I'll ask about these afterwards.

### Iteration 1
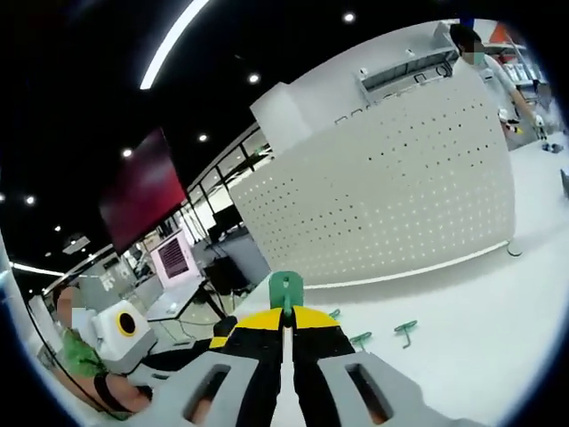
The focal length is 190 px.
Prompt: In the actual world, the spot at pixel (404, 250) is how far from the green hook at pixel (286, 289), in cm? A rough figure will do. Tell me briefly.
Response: I get 34 centimetres.

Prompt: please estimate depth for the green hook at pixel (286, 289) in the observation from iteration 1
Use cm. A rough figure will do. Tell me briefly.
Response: That's 13 centimetres.

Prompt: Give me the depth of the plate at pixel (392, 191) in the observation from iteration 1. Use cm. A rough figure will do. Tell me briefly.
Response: Depth: 33 centimetres.


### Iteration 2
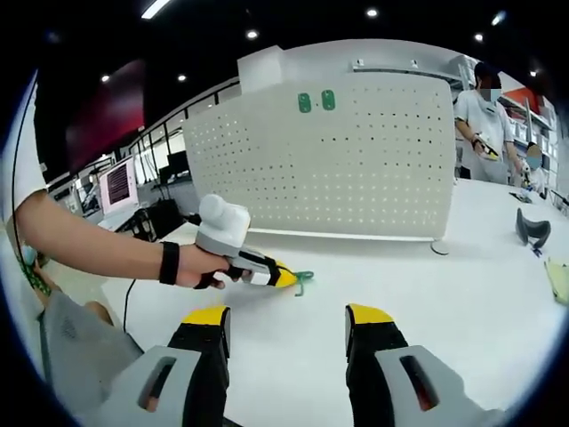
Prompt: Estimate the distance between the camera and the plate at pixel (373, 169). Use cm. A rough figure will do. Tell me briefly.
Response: Roughly 35 centimetres.

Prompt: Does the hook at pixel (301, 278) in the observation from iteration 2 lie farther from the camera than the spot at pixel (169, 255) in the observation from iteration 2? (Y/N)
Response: Y

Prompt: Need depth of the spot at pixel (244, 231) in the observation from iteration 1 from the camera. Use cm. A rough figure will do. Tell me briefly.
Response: I'd say 267 centimetres.

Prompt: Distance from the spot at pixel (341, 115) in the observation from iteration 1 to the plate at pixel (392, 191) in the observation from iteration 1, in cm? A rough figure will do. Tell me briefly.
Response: Roughly 256 centimetres.

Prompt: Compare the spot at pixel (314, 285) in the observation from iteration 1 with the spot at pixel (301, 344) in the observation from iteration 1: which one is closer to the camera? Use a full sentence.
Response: I'd say the spot at pixel (301, 344) in the observation from iteration 1.

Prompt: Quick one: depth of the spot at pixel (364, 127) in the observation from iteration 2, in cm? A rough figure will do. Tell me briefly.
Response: Close to 32 centimetres.

